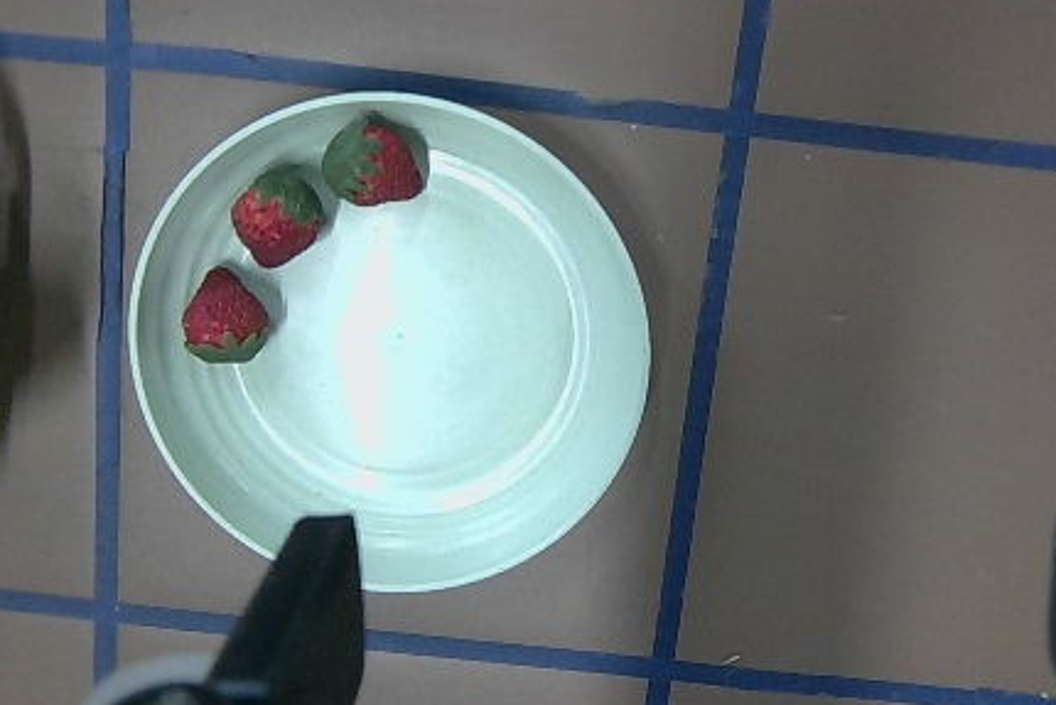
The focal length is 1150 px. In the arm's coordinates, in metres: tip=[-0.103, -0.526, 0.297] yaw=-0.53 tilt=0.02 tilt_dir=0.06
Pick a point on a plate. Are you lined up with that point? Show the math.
Plate: pixel (480, 386)
Going straight down, the gripper lands at: (653, 215)
Gap right in the picture: about -0.070 m
Gap up in the picture: about -0.065 m
Picture right, in the arm's axes = (cos(yaw), sin(yaw)) = (cos(-0.53), sin(-0.53)) = (0.863, -0.506)
Picture up, in the arm's axes = (-sin(yaw), cos(yaw)) = (0.506, 0.863)
Move = gap right * picture right + gap up * picture up = -0.070 * (0.863, -0.506) + (-0.065) * (0.506, 0.863) = (-0.093, -0.021) m
Goal = tip + move = (-0.103, -0.526) + (-0.093, -0.021) = (-0.196, -0.547) m
Length of the move = sqrt((-0.093)^2 + (-0.021)^2) = 0.095 m
Lined up (within 0.02 m)? 0.095 >= 0.02, so no
